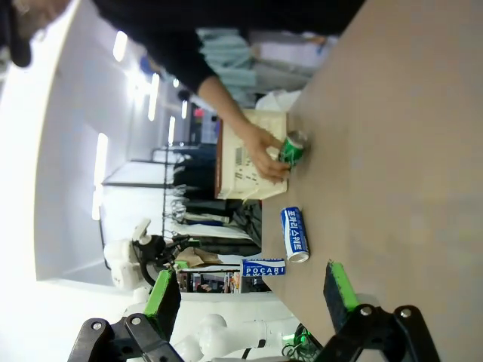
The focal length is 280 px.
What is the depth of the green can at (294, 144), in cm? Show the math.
True size: about 8.2 cm
Opposite edges: (286, 162), (300, 132)
Size in pixels = sqrt((300 - 286)^2 + (162 - 132)^2) = 33 px
Distance = focal length * true size / size in pixels = 280 * 8.2 / 33 = 69.6 cm
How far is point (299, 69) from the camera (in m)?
1.738
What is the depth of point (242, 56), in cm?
168.7
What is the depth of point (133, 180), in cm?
237.4
